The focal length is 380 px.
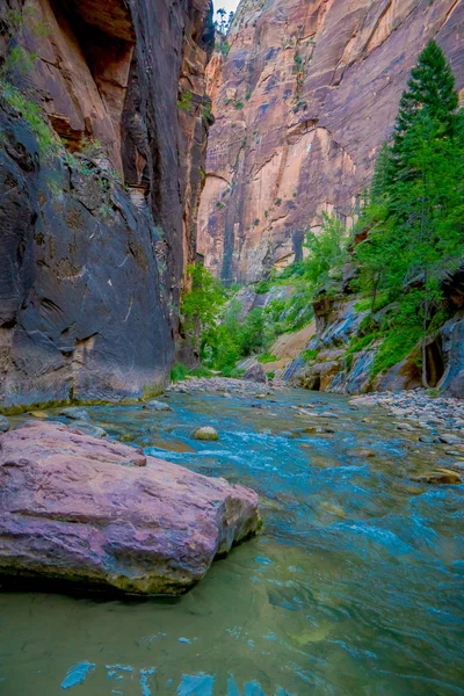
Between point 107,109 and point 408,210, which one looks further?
point 408,210

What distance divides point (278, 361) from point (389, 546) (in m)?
27.0

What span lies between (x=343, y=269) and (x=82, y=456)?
22.0m

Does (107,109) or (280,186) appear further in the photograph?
(280,186)

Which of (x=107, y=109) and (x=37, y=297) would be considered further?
(x=107, y=109)

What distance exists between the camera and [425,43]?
1454 inches

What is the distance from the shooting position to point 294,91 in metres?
53.5

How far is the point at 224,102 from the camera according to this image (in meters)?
61.0

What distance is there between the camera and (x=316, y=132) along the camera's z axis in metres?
48.3

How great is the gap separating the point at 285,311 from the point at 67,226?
115ft

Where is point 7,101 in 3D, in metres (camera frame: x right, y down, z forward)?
(-2.79, -3.07, 4.78)

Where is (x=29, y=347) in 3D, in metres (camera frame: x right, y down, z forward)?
(-2.69, -0.01, 5.11)

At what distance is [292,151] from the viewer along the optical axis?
51.2m

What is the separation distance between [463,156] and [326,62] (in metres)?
48.0

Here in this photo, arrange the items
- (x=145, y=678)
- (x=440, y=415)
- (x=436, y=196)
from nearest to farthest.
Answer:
(x=145, y=678) → (x=440, y=415) → (x=436, y=196)

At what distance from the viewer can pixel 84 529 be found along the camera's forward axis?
1.61m

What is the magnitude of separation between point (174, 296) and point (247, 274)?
133 ft

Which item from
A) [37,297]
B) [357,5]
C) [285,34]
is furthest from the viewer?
[285,34]

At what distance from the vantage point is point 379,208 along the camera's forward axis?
750 inches

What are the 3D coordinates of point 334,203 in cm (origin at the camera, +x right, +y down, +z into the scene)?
(1216, -1711, 4550)

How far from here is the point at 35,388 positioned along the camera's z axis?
17.0 ft

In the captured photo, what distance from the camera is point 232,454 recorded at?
4.05 metres

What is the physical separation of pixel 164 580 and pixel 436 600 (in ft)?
4.06
